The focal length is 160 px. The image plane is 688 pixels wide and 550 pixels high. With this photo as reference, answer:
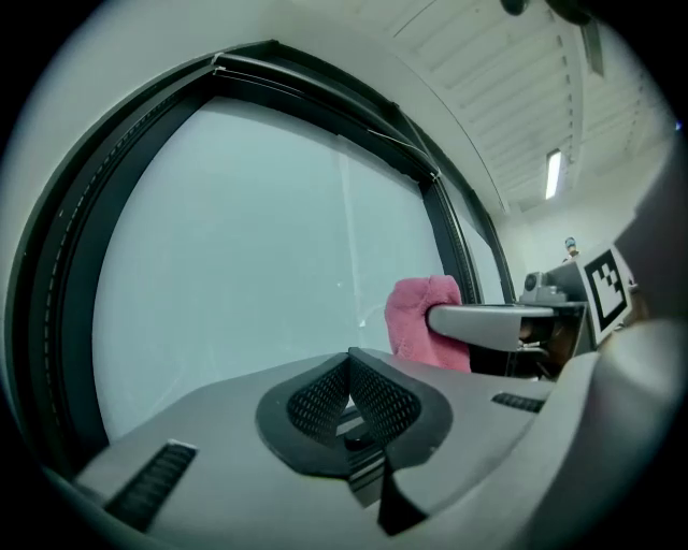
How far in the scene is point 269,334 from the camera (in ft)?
0.630

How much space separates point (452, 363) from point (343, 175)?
42.3 centimetres

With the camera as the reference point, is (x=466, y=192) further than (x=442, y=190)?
Yes

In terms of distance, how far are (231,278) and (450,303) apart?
24.7cm

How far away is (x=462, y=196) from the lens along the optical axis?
5.258 ft

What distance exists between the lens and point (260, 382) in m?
0.063

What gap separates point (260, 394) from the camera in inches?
2.16

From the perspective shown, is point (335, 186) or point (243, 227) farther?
point (335, 186)

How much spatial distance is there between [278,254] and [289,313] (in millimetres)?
89

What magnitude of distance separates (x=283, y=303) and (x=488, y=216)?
3.498 m

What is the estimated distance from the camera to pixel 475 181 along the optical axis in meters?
1.601

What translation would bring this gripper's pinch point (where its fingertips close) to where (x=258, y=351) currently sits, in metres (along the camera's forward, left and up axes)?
(0.068, 0.119, -0.047)

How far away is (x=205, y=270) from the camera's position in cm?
16.7

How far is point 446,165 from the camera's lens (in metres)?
1.402

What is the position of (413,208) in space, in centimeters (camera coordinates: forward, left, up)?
(52.9, -23.8, 22.7)

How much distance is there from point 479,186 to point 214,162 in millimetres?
2702

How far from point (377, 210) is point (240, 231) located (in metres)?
0.326

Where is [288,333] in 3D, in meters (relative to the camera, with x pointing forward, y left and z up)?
(0.207, 0.079, -0.083)

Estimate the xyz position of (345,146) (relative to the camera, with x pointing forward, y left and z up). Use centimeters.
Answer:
(42.1, 0.2, 38.6)

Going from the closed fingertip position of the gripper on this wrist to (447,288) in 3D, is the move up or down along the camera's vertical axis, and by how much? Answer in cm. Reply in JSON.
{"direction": "up", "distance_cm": 4.0}

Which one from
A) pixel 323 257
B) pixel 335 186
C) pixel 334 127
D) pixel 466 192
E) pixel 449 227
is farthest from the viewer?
pixel 466 192

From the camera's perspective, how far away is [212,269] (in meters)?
0.173

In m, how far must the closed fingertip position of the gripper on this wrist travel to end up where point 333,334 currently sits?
0.143

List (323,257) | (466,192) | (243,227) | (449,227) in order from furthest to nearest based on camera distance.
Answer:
(466,192) > (449,227) > (323,257) > (243,227)

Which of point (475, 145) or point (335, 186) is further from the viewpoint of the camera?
point (475, 145)

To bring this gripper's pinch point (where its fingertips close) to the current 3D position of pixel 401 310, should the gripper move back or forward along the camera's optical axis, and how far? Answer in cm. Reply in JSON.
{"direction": "forward", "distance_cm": 3.9}

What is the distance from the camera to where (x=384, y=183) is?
1.545 feet
